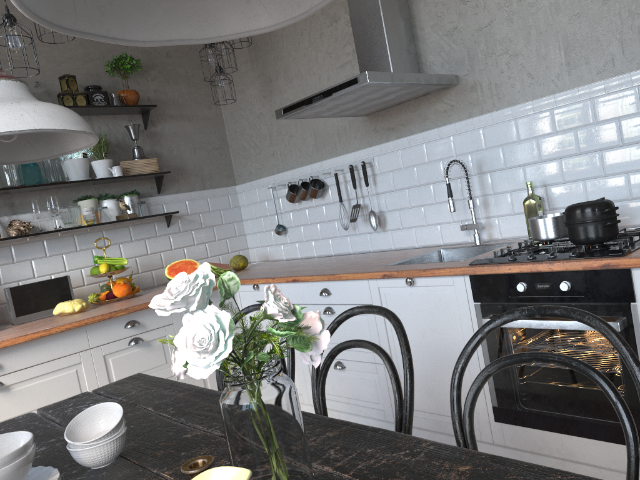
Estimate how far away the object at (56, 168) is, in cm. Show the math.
Opposite edges: (52, 159), (56, 182)
True size ≈ 15.3 cm
Apparent size = √((56 − 52)² + (182 − 159)²) = 23 px
Focal length ≈ 550 px
Distance = focal length × true size ÷ apparent size = 550 × 15.3 ÷ 23 = 365.9 cm
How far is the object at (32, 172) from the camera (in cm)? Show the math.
Opposite edges: (21, 175), (41, 172)
True size ≈ 12.9 cm
Apparent size = √((41 − 21)² + (175 − 172)²) = 20 px
Distance = focal length × true size ÷ apparent size = 550 × 12.9 ÷ 20 = 354.8 cm
